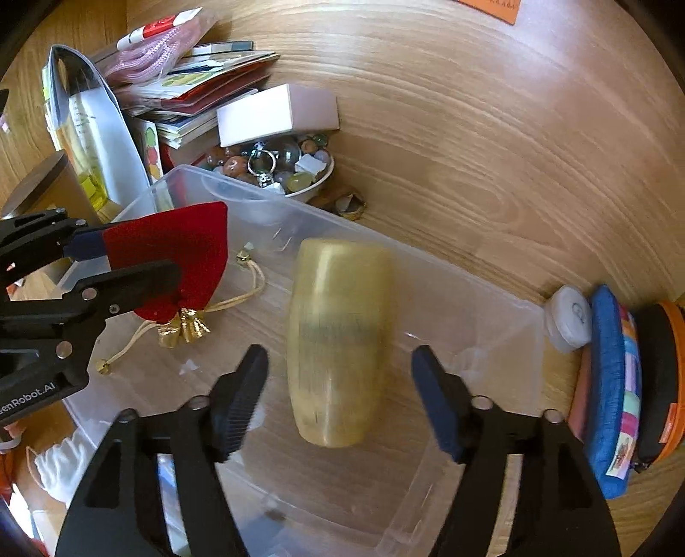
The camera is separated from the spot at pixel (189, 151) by 7 in.
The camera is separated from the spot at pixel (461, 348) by 7 in.
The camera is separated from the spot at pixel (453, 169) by 7 in.
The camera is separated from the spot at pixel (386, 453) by 5 in.
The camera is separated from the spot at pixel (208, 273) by 6 in.
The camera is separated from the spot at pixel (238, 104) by 6 in.
